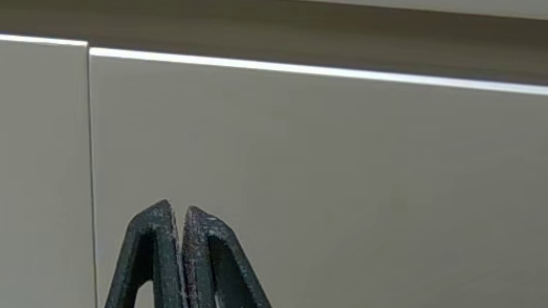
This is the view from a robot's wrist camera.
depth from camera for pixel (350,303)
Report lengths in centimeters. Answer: around 35.5 cm
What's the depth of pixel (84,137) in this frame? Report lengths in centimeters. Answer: around 29.0 cm
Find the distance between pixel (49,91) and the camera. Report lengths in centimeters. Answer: around 27.7 cm
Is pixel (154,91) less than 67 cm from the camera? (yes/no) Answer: yes
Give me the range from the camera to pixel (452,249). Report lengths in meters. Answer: around 0.334 m
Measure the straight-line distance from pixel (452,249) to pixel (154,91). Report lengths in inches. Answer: around 6.2 in
